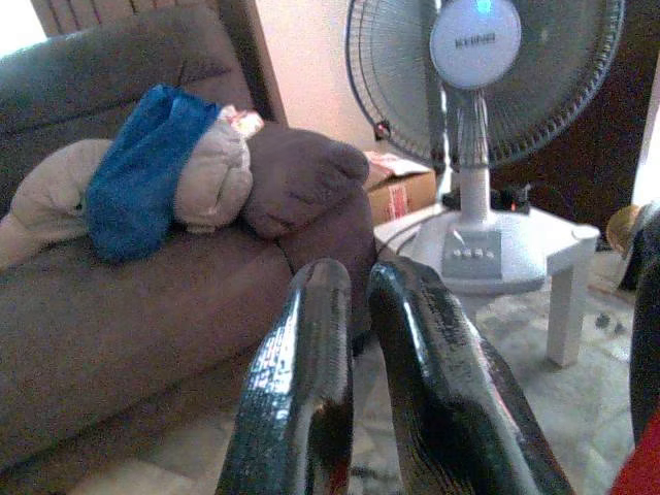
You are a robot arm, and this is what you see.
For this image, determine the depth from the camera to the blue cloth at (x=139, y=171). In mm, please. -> 808 millimetres
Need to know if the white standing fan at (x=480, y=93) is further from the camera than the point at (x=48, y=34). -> no
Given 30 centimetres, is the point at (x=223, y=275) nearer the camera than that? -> no
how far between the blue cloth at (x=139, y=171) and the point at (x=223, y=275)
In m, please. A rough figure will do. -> 0.26 metres
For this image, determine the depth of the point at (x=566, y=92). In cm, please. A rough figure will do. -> 55 centimetres
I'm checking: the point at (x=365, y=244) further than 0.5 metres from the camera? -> yes
